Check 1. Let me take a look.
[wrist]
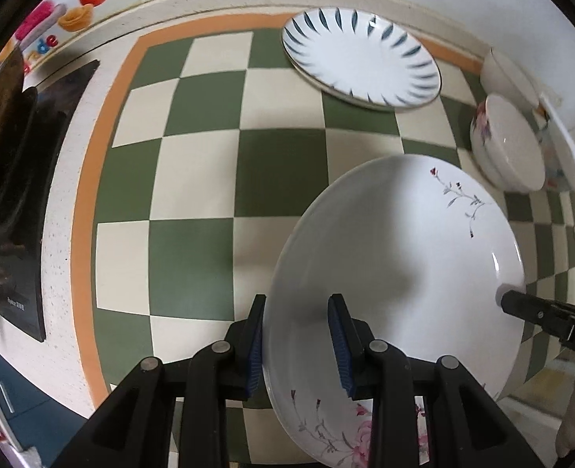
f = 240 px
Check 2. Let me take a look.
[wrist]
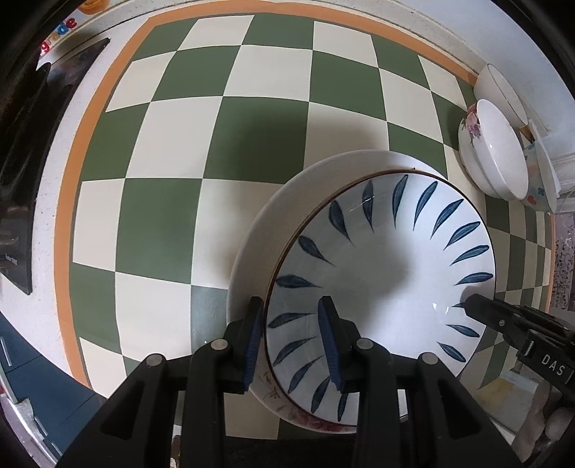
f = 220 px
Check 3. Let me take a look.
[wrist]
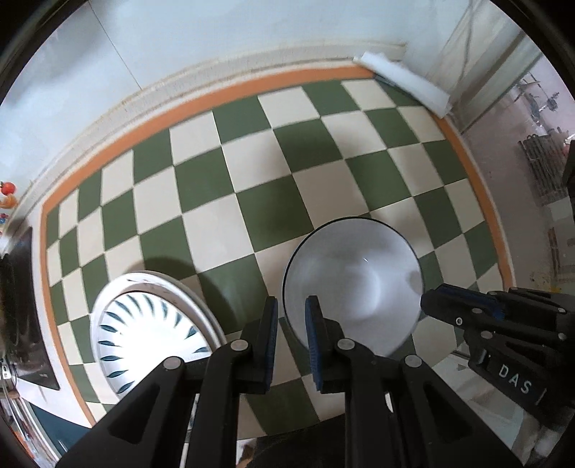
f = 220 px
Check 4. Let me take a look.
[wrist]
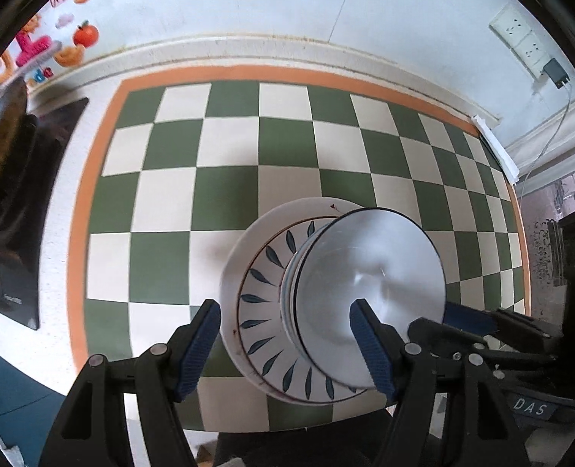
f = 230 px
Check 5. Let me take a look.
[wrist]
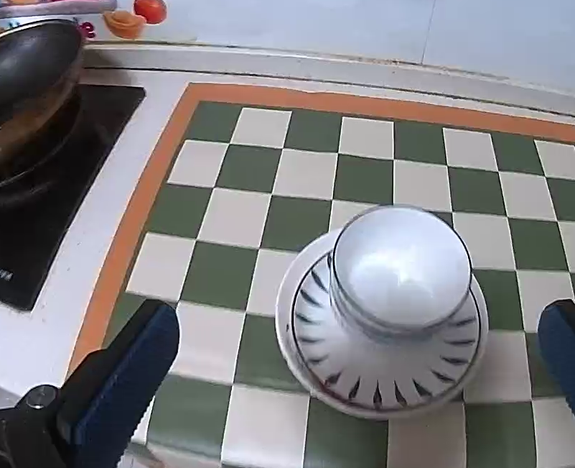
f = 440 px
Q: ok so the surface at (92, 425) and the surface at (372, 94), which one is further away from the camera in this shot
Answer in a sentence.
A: Given the surface at (92, 425) and the surface at (372, 94), the farther one from the lens is the surface at (372, 94).
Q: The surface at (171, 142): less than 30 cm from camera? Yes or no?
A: No.
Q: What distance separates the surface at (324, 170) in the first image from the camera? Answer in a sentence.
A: The distance from the camera to the surface at (324, 170) in the first image is 18.2 cm.
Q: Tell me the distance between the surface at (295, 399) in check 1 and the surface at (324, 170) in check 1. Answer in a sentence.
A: Measured in 3D, the distance from the surface at (295, 399) in check 1 to the surface at (324, 170) in check 1 is 15.6 cm.
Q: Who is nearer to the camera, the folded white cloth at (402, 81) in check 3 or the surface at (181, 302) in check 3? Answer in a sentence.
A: Measured from the camera, the closer of the folded white cloth at (402, 81) in check 3 and the surface at (181, 302) in check 3 is the surface at (181, 302) in check 3.
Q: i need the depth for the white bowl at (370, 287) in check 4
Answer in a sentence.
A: The white bowl at (370, 287) in check 4 is at a depth of 16.2 cm.
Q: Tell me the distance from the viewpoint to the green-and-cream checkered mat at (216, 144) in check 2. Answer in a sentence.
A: The range from the camera to the green-and-cream checkered mat at (216, 144) in check 2 is 14.3 cm.
